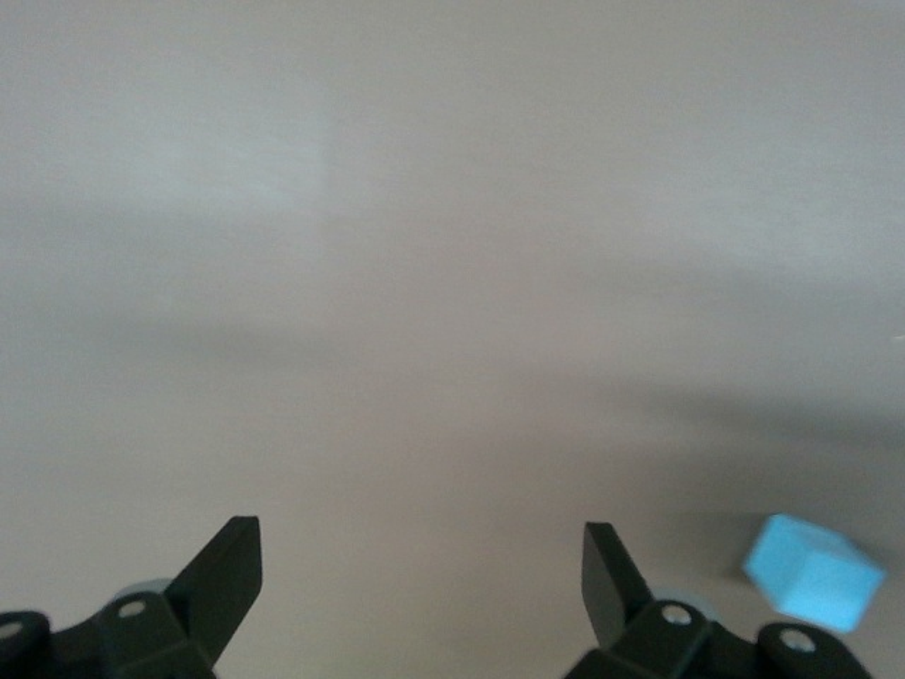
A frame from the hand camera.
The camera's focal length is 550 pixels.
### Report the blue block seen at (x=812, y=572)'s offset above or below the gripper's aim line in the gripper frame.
Down 0.144 m

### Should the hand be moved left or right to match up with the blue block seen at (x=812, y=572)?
Right

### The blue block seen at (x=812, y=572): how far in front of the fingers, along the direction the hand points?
0.262 m

